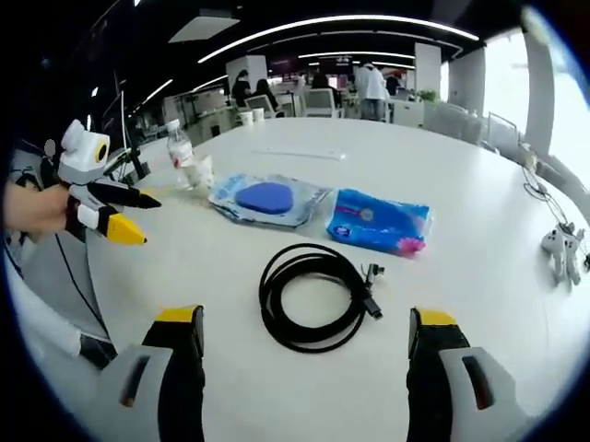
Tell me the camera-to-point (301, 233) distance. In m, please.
It's roughly 0.266 m from the lens.
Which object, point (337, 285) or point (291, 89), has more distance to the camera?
Point (291, 89) is deeper.
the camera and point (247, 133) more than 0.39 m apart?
Yep
